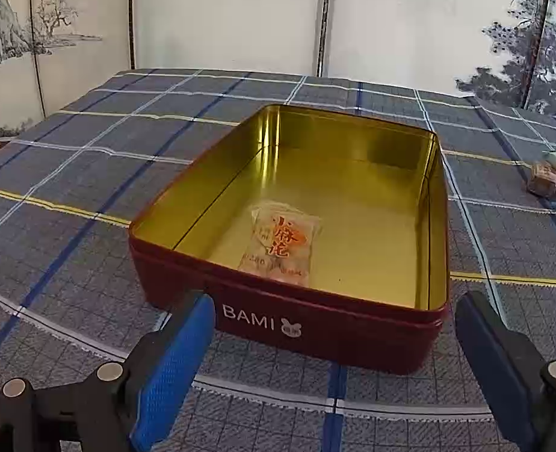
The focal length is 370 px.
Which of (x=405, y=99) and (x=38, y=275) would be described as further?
(x=405, y=99)

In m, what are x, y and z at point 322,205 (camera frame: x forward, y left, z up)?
(0.315, -0.038, 0.017)

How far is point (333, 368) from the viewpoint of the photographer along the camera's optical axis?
0.188 m

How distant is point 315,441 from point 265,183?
23.7 centimetres

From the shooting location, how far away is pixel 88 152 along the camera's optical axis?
0.387 metres

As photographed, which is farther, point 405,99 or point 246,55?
point 246,55

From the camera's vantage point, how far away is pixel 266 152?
386 mm

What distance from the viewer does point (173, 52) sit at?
832 millimetres

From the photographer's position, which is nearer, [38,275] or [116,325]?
[116,325]

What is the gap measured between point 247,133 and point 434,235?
192mm

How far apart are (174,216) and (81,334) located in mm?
102

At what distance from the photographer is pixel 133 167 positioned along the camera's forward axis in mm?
360

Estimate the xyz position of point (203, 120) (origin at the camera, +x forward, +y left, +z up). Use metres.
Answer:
(0.464, 0.100, 0.135)

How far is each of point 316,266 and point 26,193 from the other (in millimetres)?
300

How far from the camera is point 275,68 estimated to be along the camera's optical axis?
81.3cm

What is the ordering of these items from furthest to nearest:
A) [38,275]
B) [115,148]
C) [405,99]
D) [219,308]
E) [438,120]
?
1. [405,99]
2. [438,120]
3. [115,148]
4. [38,275]
5. [219,308]

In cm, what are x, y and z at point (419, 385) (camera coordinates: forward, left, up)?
(17.6, -7.2, -8.7)

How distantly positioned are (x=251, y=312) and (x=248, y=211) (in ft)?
0.434

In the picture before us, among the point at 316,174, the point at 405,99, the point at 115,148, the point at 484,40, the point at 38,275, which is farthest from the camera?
the point at 484,40

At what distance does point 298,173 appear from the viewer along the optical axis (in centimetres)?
35.7

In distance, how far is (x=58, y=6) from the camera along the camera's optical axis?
2.759 ft

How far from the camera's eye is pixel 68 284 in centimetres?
22.8

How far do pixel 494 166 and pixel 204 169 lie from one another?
33.3 cm
